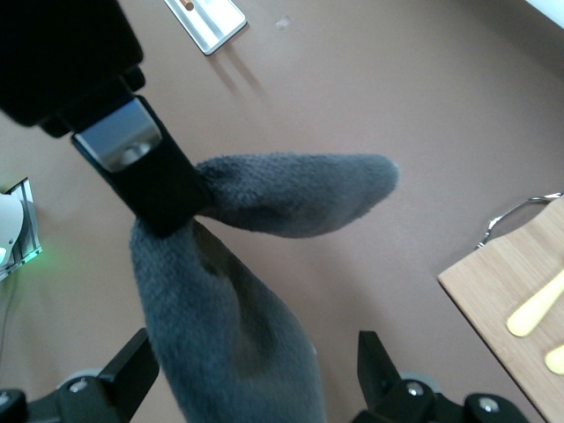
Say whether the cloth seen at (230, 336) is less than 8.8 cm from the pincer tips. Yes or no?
Yes.
